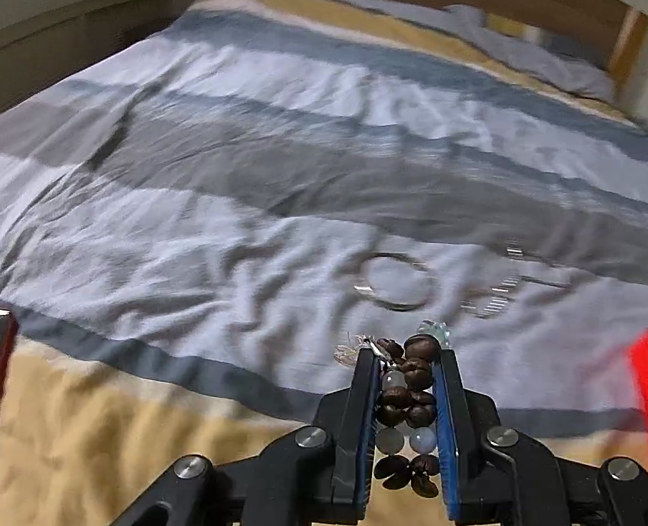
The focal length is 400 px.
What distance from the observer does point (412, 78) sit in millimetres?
836

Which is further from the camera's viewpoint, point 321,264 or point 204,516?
point 321,264

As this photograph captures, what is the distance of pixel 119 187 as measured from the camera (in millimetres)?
379

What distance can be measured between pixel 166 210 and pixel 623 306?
1.612 feet

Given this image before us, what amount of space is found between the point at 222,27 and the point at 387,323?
102.6 centimetres

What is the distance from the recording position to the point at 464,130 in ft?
2.031

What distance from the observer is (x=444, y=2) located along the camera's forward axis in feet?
4.493

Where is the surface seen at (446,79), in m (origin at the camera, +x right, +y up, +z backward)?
(0.289, 0.463, -0.879)

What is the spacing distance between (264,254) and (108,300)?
0.138m

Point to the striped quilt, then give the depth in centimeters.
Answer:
(204, 181), 40.0 centimeters

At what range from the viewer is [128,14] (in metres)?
1.375

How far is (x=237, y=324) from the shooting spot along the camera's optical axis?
0.278 metres

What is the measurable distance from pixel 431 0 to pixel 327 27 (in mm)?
646

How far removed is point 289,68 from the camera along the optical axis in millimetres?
737

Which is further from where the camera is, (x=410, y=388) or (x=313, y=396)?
(x=313, y=396)

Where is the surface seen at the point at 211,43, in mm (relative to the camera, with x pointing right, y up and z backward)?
(-299, 522, -834)

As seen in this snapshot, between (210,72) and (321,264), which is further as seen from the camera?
(210,72)

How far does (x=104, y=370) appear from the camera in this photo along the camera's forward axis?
0.233m

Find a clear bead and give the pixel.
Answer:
(435,330)
